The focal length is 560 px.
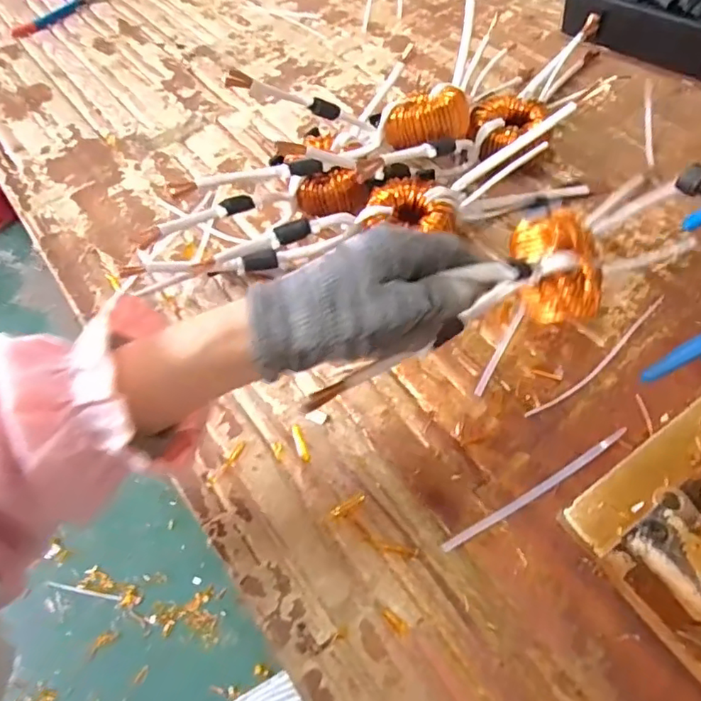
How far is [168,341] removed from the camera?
26.9 centimetres

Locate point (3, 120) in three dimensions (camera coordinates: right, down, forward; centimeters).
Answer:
(-40.0, -26.5, 63.4)

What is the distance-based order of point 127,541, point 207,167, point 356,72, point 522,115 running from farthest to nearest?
point 127,541 > point 356,72 > point 207,167 > point 522,115

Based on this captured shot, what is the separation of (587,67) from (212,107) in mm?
430

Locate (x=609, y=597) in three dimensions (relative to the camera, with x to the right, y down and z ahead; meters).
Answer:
(0.159, 0.151, 0.351)

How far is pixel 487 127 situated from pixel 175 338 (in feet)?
1.27

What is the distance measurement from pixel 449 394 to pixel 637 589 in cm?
17.2

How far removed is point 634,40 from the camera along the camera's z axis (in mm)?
605

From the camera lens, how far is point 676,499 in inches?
12.50

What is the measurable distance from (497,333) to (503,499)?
13.5 centimetres

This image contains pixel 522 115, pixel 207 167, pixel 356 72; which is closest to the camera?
pixel 522 115

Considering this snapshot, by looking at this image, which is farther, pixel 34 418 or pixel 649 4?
pixel 649 4

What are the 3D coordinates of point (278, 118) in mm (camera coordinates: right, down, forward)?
(-81, -262, 617)

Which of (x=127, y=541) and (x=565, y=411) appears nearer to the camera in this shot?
(x=565, y=411)

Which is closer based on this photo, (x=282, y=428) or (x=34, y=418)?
(x=34, y=418)

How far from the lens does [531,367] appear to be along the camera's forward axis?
43.9cm

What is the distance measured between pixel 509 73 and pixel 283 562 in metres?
0.57

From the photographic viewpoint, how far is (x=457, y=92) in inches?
19.81

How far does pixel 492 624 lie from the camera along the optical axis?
0.35 meters

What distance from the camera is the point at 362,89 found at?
636 millimetres

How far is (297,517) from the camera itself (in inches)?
15.58

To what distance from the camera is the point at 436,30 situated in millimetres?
684

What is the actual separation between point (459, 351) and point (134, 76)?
0.53 m
